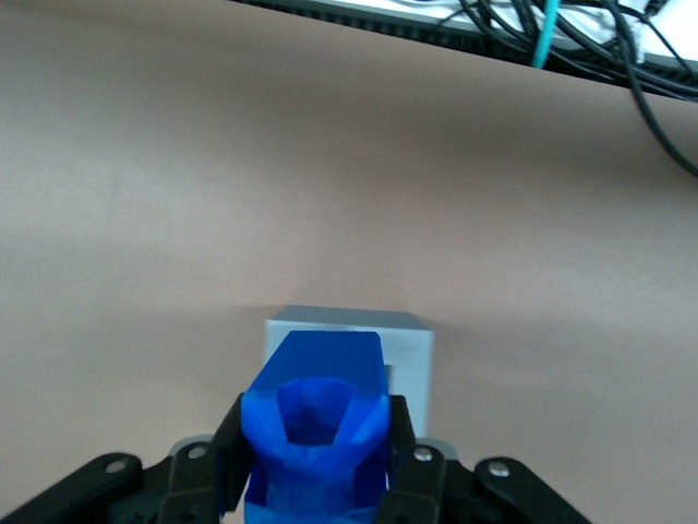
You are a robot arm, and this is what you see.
lens-to-pixel (224, 212) distance:
0.308 m
pixel (477, 466)/pixel (601, 385) closer to camera:
pixel (477, 466)
distance pixel (29, 277) to pixel (357, 58):
0.288 m
pixel (29, 277) depth estimate:
0.299 m
pixel (285, 75) distance to camera:
0.313 m
